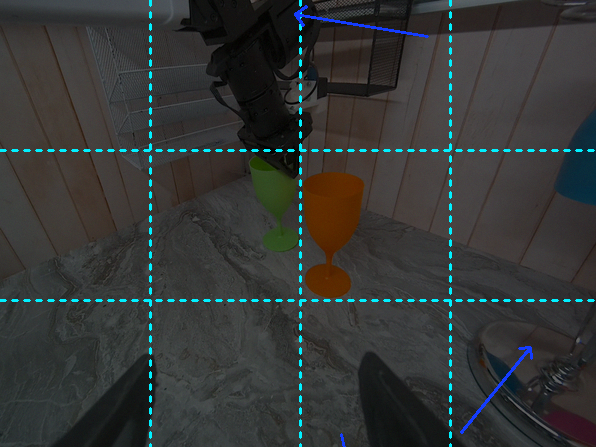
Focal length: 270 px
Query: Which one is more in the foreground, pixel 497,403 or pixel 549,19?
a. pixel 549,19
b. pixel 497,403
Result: b. pixel 497,403
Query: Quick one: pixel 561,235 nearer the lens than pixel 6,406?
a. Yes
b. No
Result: b. No
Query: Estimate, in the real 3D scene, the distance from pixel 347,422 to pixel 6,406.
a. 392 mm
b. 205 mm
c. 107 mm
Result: a. 392 mm
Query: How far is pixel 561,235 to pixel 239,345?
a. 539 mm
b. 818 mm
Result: a. 539 mm
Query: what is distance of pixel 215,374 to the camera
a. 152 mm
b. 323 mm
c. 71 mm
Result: b. 323 mm
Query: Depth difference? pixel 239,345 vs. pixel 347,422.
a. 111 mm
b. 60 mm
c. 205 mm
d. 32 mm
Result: b. 60 mm
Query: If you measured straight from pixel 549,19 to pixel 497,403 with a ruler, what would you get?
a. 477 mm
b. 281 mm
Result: a. 477 mm
